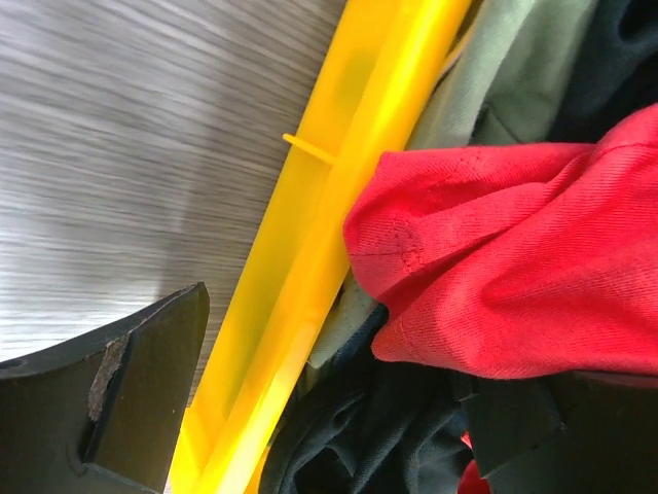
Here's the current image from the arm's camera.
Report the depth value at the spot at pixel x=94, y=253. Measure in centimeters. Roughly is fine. 14 cm
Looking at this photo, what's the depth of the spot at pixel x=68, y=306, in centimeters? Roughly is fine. 14 cm
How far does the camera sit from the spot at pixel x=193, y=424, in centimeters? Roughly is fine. 17 cm
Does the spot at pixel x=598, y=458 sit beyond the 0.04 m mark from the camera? yes
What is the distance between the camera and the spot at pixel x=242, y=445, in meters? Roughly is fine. 0.13 m
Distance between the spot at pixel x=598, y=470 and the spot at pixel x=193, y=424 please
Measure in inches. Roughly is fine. 6 in
